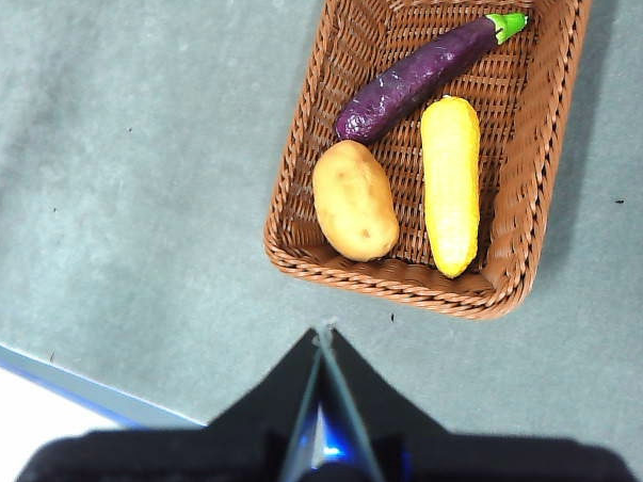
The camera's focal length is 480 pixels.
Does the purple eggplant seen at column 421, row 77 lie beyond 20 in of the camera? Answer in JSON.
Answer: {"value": false}
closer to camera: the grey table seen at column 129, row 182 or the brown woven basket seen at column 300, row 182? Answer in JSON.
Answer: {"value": "brown woven basket"}
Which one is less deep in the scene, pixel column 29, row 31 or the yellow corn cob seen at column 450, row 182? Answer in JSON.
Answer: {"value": "yellow corn cob seen at column 450, row 182"}
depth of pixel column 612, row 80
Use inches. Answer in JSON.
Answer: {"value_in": 14.3}
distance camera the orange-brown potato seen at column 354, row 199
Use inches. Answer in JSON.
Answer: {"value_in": 13.3}
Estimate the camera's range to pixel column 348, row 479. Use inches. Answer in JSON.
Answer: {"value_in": 2.8}
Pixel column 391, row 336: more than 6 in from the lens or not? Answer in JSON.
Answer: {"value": true}
